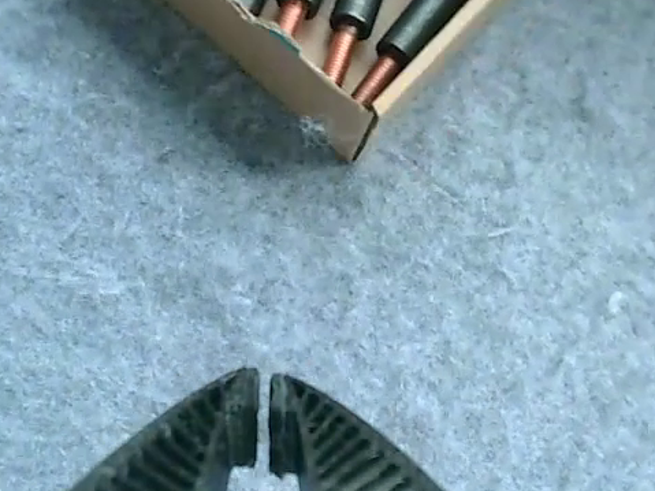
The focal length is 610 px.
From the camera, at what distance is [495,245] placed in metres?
0.248

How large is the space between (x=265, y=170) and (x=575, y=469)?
0.164m

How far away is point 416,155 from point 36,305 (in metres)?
0.156

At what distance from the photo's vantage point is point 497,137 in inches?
10.10

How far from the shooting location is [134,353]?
222 mm

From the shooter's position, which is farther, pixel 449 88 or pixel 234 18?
pixel 449 88

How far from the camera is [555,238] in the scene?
0.251 m

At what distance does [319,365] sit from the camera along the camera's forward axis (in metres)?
0.229

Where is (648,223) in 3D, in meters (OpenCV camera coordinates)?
(0.131, -0.009, 0.257)

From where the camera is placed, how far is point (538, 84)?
10.35 inches

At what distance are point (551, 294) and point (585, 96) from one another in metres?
0.086

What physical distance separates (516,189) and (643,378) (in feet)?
0.291

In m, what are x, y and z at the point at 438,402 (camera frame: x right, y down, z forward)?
(0.042, 0.059, 0.232)

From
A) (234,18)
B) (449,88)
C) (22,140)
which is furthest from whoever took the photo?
(449,88)

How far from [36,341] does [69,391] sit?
0.022m

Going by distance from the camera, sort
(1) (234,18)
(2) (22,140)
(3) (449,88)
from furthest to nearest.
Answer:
(3) (449,88), (2) (22,140), (1) (234,18)

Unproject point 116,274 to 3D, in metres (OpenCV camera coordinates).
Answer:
(-0.079, 0.011, 0.227)

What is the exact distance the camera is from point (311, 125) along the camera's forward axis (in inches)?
9.65

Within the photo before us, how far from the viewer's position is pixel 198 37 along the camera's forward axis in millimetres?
249

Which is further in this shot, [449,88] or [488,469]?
[449,88]

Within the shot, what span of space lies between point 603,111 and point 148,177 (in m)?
0.188

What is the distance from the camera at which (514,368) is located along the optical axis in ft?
0.782
